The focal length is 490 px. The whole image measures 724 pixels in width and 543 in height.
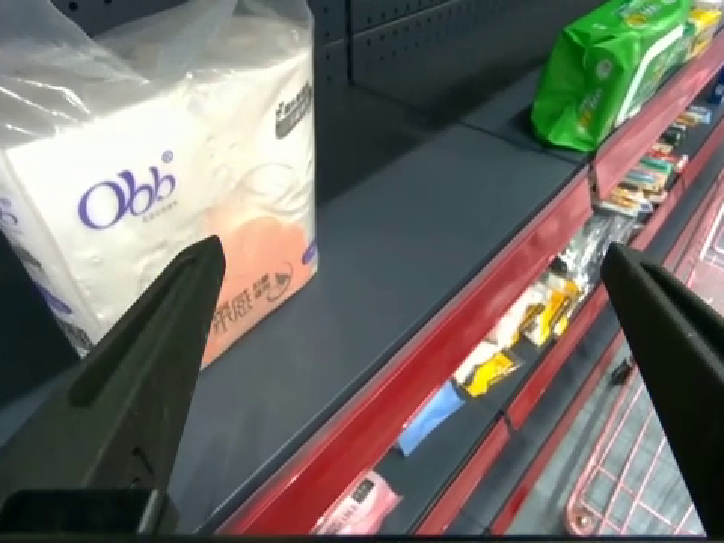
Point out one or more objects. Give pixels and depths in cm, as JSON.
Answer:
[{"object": "grey shelf board", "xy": [411, 227], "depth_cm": 40.6}, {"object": "tissue pack", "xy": [139, 196], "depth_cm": 20.9}]

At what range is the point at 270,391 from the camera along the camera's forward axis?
0.299 m

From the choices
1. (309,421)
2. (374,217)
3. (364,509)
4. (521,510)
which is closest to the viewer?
(309,421)

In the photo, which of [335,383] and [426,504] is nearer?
[335,383]

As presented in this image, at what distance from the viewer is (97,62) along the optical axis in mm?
182

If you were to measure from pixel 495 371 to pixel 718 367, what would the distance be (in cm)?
75.1

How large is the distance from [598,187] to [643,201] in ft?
2.406

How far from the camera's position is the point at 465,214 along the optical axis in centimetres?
41.6

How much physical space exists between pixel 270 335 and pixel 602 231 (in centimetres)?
87.3

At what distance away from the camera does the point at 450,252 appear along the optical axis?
15.01 inches

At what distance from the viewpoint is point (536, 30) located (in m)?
0.753

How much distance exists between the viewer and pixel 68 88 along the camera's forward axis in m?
0.179

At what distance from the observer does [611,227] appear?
1.014 meters

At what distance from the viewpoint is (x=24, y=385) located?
30.2 centimetres

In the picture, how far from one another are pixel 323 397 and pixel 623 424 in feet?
3.837

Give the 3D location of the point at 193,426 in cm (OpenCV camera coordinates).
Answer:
(-9.7, 8.9, 28.7)

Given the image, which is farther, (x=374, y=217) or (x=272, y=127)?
(x=374, y=217)

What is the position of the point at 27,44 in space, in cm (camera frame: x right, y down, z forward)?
(-11.1, -7.5, 16.8)
